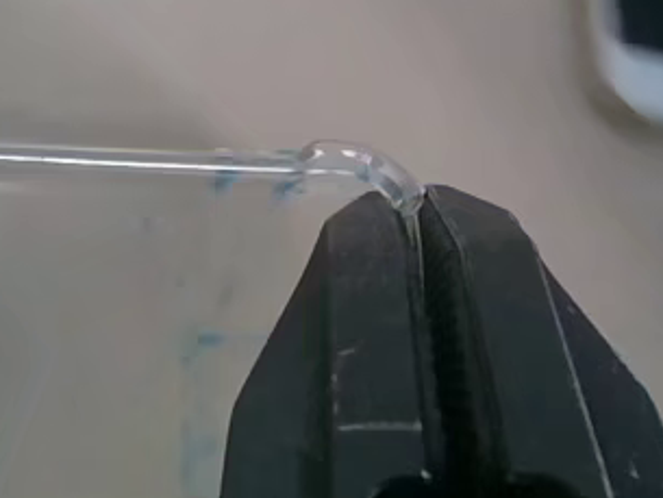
> Distance from camera to point (566, 92): does it exceed 300 millimeters?
no
> depth of point (616, 68)
No need to be exact.
About 202 millimeters from the camera.
> From this vantage point, how far off is point (542, 416)? No need to be exact.
62 millimeters.
> Depth estimate for point (629, 81), please. No need to be exact.
Somewhere near 203 millimeters.
> Tell me which of point (359, 416) and point (616, 120) sits nearer to the lens.
Pretty sure it's point (359, 416).
> What's the straight distance from point (359, 416) over to point (616, 68)? No need to be exact.
I get 164 millimeters.
> How far does the camera sit from point (455, 279)? No need to be exact.
That's 73 millimeters.
